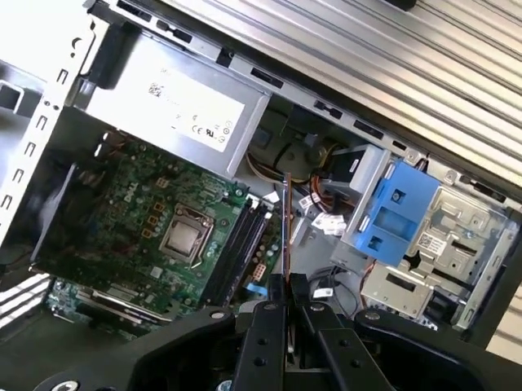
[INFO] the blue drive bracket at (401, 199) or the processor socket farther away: The processor socket
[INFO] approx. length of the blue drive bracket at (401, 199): 8 centimetres
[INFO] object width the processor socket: 5 centimetres
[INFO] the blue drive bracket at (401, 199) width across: 4 centimetres
